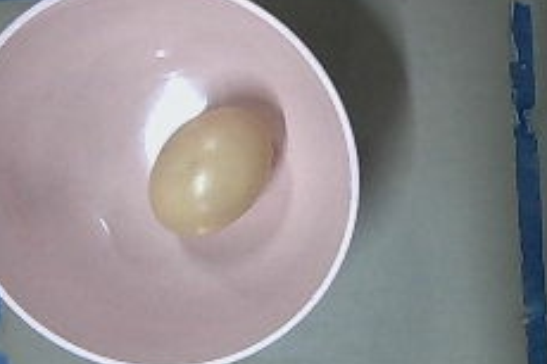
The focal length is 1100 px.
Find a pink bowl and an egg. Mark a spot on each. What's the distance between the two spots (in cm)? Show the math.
Pink bowl: pixel (86, 84), depth ~ 44.2 cm
Egg: pixel (212, 167), depth ~ 42.7 cm
Gap across the image ~ 6.3 cm
Depth gap = 44.2 - 42.7 = 1.5 cm
Distance = sqrt(gap across the image**2 + depth gap**2) = sqrt(6.3**2 + 1.5**2) = 6.5 cm
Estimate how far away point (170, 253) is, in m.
0.461
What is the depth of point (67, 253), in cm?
44.1
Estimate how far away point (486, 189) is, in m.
0.467
